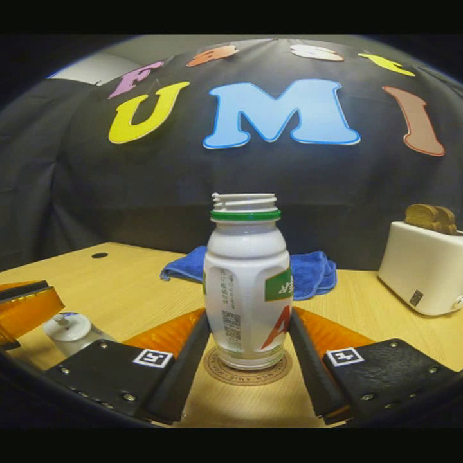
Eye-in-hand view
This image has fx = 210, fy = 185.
farther from camera (the round coaster vs the bottle near <247, 271>): The round coaster.
3D dist the round coaster near <250, 377> to the bottle near <247, 271>: 4.9 inches.
